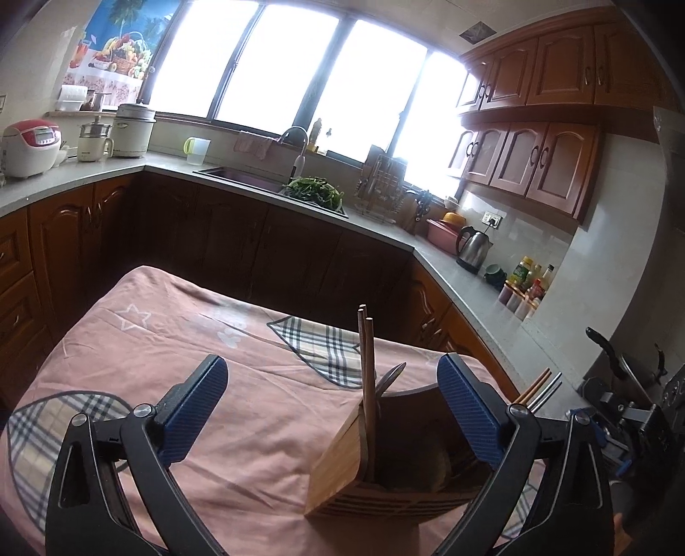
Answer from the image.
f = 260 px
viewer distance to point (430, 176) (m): 1.785
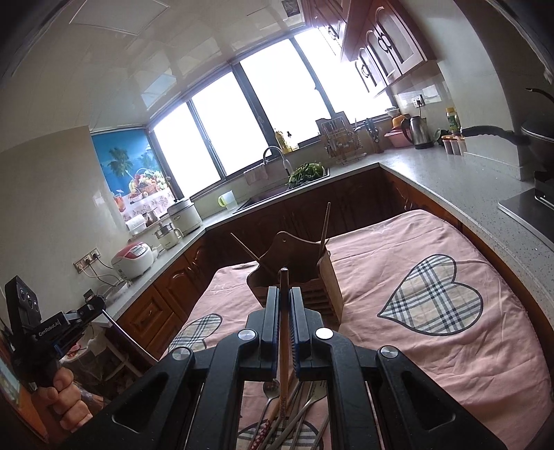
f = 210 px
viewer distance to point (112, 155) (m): 1.542
